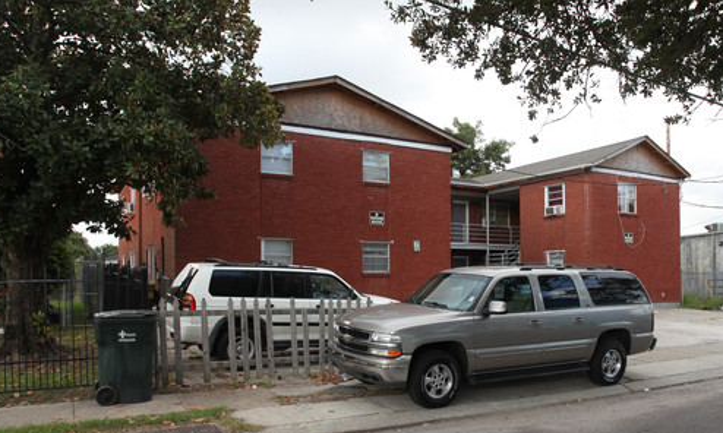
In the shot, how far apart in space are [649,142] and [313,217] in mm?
16062

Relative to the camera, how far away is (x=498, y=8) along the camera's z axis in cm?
869

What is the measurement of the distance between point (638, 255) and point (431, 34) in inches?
783

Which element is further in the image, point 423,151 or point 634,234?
point 634,234

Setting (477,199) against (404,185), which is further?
(477,199)

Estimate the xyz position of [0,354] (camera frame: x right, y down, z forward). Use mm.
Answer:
(-6047, 2313, 10845)

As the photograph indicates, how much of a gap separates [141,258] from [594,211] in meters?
17.3

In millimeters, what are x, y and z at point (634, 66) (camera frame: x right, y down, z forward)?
(4145, -2275, 9229)

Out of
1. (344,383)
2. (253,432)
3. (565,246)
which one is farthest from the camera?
(565,246)

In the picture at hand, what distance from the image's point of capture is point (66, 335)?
12.5m

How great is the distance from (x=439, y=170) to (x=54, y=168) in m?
13.4

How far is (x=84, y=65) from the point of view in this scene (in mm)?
11560

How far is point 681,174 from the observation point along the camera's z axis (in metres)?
27.2

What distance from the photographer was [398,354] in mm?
7754

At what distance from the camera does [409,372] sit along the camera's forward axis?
26.0ft

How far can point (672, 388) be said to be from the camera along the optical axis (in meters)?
9.90

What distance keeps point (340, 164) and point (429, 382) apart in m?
11.7

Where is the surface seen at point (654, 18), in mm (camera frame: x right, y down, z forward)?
(3856, -2603, 7951)

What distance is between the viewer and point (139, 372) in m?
8.30

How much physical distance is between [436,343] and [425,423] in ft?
3.32

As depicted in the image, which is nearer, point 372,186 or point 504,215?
point 372,186

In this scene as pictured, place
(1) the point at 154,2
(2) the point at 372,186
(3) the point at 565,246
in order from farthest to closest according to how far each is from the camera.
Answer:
(3) the point at 565,246 > (2) the point at 372,186 > (1) the point at 154,2

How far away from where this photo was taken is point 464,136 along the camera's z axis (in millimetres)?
46634
